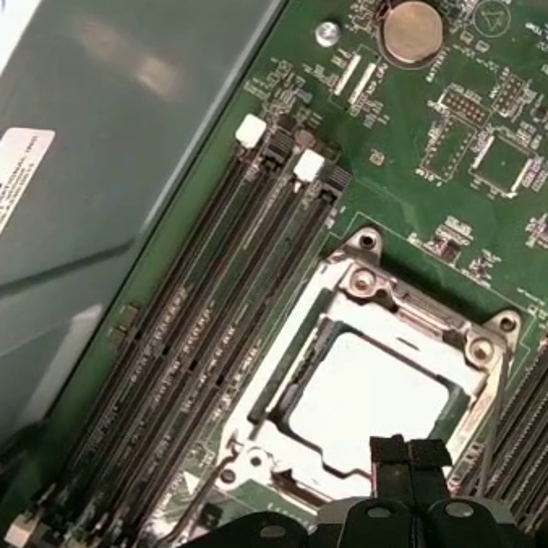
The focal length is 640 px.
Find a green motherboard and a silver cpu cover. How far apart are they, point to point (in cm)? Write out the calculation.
Green motherboard: at (519, 180), depth ≈ 21.7 cm
Silver cpu cover: at (367, 359), depth ≈ 21.0 cm
Gap across the image ≈ 7.8 cm
Depth gap = 21.7 - 21.0 = 0.7 cm
Straight-line distance = √(gap across the image² + depth gap²) = √(7.8² + 0.7²) = 7.8 cm
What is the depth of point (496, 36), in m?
0.214
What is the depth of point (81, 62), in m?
0.106
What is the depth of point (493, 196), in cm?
21.7
